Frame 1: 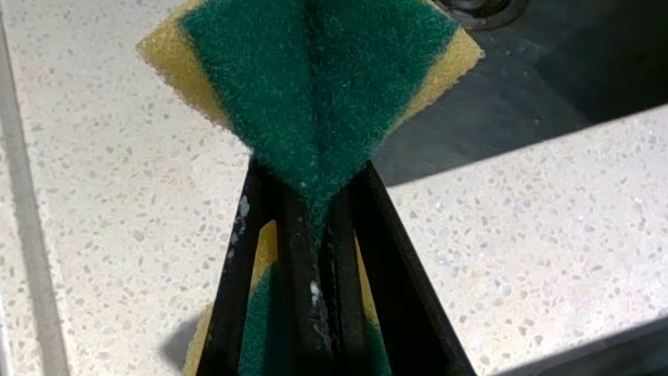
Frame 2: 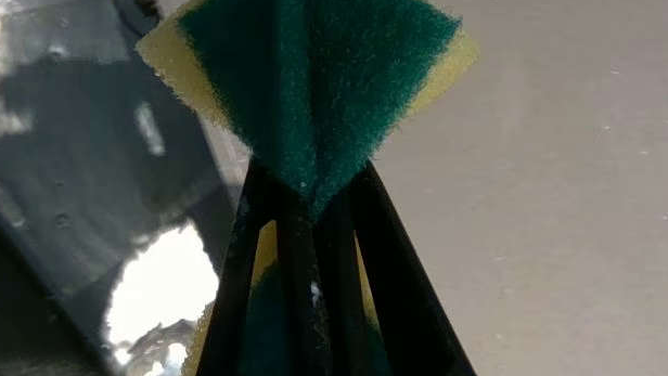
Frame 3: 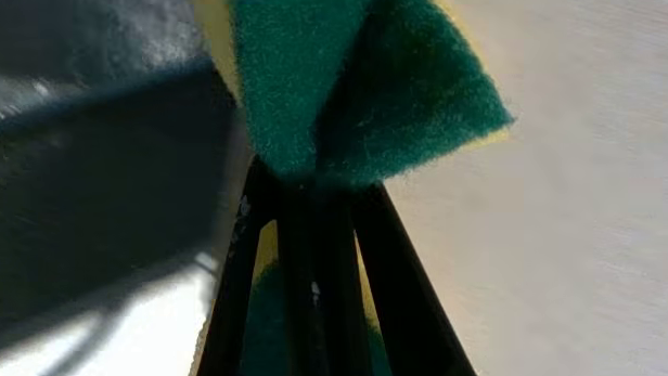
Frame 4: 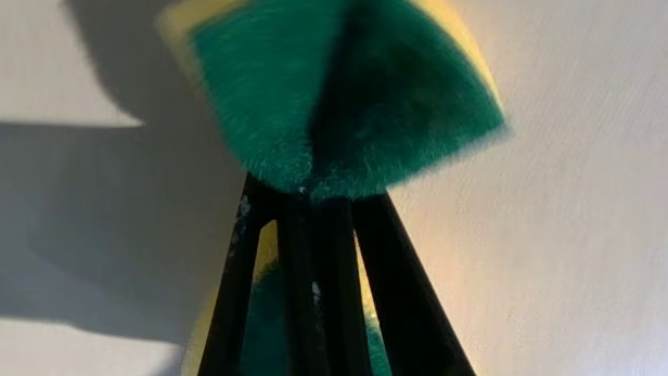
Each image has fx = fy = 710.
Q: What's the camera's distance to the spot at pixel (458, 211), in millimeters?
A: Roughly 156 mm
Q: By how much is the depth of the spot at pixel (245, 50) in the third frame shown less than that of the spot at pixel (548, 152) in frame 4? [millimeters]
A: 45 mm
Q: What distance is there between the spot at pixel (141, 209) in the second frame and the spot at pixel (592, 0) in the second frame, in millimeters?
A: Roughly 403 mm
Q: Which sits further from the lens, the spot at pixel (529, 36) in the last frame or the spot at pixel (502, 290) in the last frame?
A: The spot at pixel (502, 290) in the last frame
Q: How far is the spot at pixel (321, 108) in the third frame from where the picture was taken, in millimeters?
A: Roughly 114 mm
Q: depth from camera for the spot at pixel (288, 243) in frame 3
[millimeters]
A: Roughly 105 mm
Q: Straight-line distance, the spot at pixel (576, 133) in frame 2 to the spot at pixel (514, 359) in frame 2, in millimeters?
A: Roughly 91 mm
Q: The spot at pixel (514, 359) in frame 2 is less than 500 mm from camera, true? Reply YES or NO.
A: YES
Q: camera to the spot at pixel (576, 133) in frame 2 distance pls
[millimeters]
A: Roughly 267 mm
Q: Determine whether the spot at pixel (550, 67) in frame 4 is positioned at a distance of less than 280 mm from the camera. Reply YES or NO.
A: YES
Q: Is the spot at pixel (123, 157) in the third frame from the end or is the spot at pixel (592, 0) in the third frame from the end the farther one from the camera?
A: The spot at pixel (123, 157) in the third frame from the end
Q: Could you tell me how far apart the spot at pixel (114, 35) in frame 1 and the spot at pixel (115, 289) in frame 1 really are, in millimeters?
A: Roughly 154 mm
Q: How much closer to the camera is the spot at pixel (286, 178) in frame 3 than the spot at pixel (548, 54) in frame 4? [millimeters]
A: 33 mm
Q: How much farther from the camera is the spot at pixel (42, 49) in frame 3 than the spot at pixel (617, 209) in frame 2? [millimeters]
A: 128 mm
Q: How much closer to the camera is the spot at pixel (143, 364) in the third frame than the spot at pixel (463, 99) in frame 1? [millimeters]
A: 406 mm
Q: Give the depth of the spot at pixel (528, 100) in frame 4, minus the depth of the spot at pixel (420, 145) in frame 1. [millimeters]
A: -471 mm
